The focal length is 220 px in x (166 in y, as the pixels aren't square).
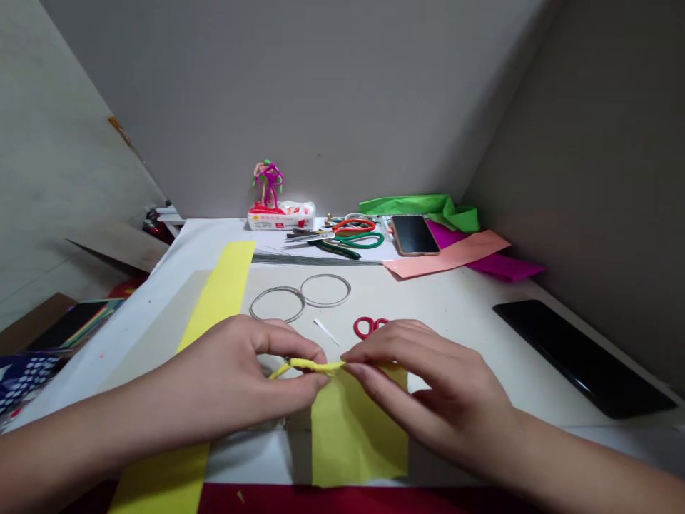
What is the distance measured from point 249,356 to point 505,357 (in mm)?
302

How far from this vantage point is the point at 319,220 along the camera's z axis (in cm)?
62.0

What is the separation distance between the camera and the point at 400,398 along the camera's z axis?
5.45 inches

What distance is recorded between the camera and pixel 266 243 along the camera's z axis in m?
0.503

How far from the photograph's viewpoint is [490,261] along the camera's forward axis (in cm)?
43.2

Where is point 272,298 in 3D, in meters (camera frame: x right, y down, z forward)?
(-0.111, 0.086, 0.337)

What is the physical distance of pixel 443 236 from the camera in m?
0.514

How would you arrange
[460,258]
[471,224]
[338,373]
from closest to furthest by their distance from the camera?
1. [338,373]
2. [460,258]
3. [471,224]

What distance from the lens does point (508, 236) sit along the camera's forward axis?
0.471 metres

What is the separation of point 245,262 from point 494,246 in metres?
0.490

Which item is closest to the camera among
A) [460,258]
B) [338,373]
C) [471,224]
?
[338,373]

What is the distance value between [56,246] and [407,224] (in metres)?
1.722

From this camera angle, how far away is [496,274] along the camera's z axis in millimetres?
403

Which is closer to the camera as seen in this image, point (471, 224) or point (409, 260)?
point (409, 260)

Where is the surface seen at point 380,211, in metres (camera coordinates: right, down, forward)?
(0.099, -0.163, 0.615)

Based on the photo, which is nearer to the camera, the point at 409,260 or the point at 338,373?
the point at 338,373

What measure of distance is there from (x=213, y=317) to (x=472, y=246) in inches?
19.66

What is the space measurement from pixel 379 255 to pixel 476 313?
208 mm

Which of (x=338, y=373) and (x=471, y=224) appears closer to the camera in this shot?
(x=338, y=373)

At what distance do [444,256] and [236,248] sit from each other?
439mm

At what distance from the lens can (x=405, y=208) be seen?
0.609 metres

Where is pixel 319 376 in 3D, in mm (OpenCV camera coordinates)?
(-16, 107, 149)

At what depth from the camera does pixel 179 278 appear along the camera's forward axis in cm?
38.3
